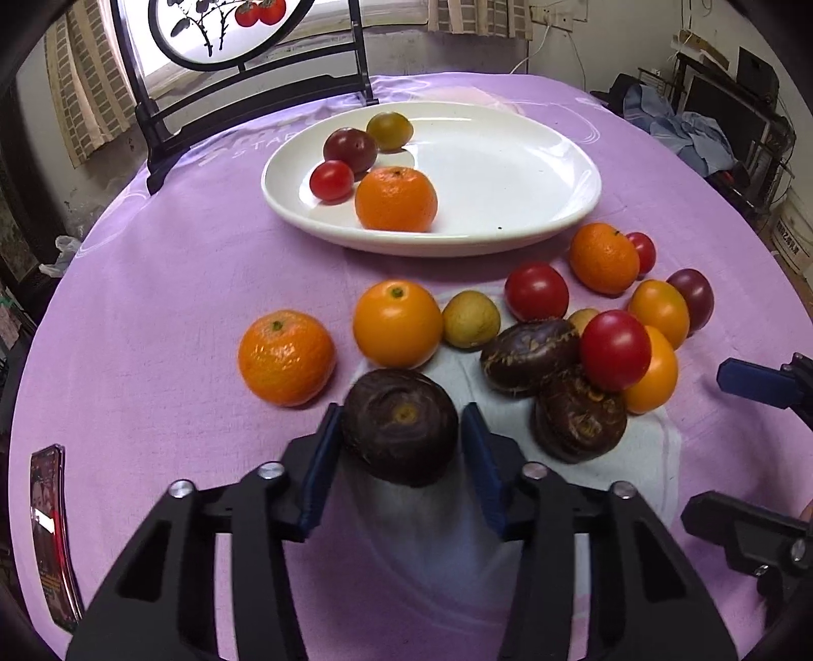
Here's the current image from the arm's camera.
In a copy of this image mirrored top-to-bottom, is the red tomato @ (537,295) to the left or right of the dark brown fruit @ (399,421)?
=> right
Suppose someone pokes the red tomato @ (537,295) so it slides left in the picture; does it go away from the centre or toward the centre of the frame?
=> toward the centre
